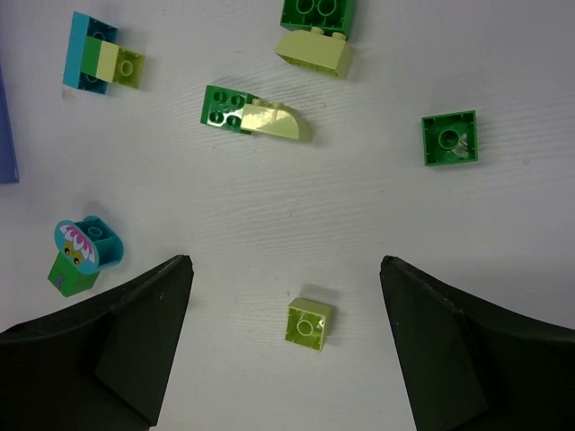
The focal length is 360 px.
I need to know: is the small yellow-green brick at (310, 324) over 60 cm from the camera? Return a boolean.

False

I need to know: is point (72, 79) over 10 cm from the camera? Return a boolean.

True

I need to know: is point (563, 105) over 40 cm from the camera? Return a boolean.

False

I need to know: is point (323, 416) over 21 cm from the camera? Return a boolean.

True

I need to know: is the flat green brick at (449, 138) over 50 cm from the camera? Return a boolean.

False

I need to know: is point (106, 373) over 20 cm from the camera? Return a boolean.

False

